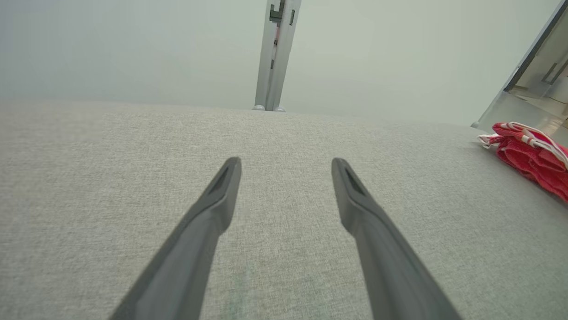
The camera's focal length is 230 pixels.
How far is the surface at (x=475, y=111) from me, looking through this camera?
approximately 96.1 cm
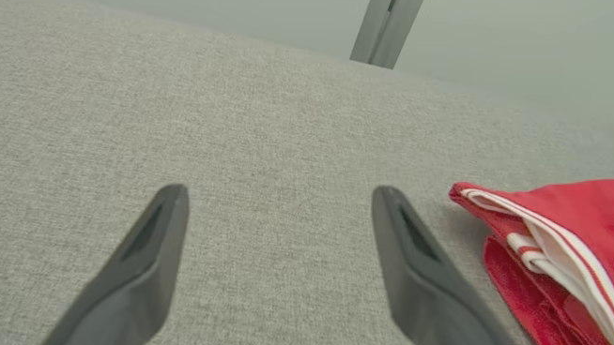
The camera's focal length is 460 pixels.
How far is the surface at (x=63, y=214) from me, looking through this camera?
approximately 19.5 cm
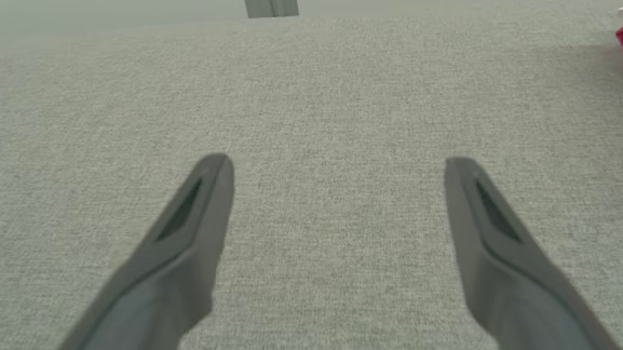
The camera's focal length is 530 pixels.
How far is the surface at (x=614, y=109) from me, looking through this camera?
approximately 27.8 cm
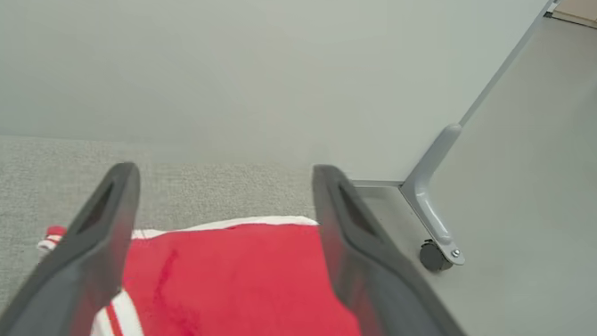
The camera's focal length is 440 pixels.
How far is the surface at (x=307, y=67) from me, looking through this camera?
approximately 69.5 cm
